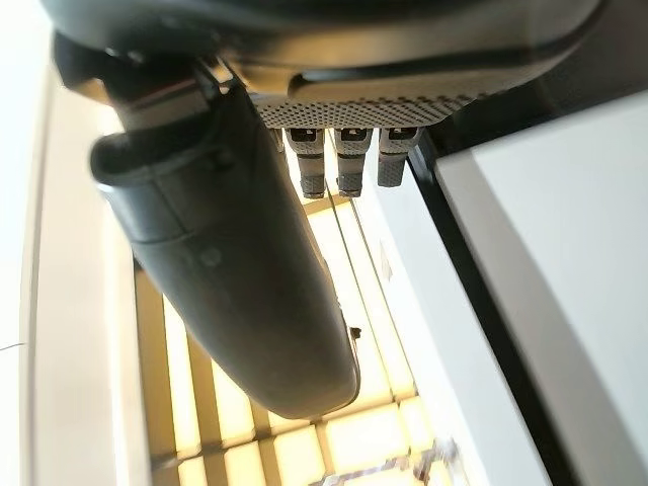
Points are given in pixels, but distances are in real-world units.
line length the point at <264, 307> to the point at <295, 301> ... 0.8 cm.
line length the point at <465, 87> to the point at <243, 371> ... 8.1 cm.
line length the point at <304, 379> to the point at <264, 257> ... 4.4 cm.
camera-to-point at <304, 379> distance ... 8.8 cm.
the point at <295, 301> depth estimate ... 7.3 cm.
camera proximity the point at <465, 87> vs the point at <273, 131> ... The point at <465, 87>.
